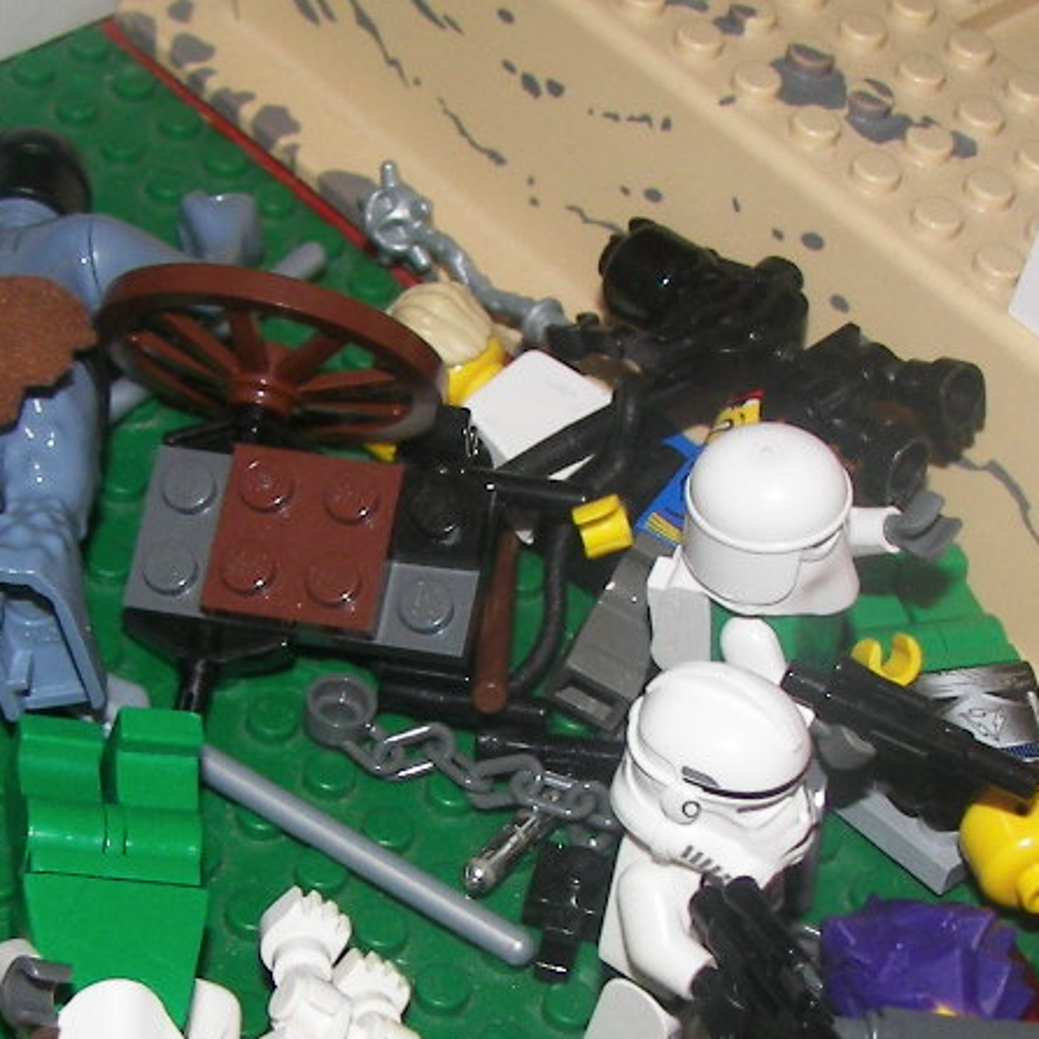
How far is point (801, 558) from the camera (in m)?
0.276
